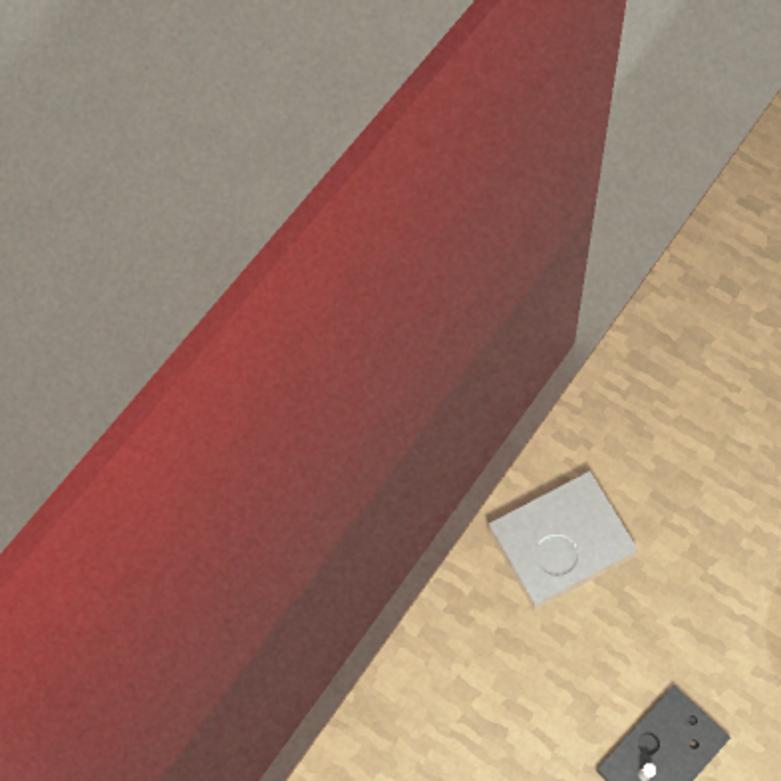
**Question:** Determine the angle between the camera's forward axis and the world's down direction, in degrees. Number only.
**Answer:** 25

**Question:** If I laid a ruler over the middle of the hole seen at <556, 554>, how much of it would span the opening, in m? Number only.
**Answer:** 0.043

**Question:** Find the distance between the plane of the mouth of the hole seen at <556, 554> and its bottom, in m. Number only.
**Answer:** 0.007

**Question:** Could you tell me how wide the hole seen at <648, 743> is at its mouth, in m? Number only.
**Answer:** 0.021

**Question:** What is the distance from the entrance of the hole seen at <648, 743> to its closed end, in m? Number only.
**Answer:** 0.015

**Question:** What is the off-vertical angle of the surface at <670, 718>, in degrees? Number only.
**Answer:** 90

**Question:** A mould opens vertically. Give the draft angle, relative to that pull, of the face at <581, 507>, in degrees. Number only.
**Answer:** 90

